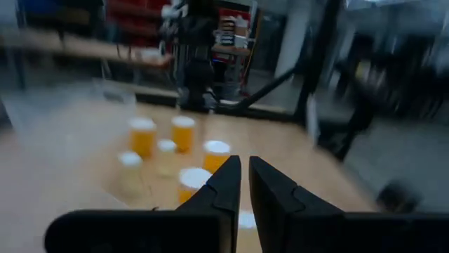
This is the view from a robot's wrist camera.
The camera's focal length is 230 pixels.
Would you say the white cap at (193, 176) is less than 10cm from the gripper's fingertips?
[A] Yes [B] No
[B]
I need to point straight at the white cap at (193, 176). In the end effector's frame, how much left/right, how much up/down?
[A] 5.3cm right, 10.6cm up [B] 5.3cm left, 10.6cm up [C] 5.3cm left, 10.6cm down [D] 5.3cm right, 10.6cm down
[C]
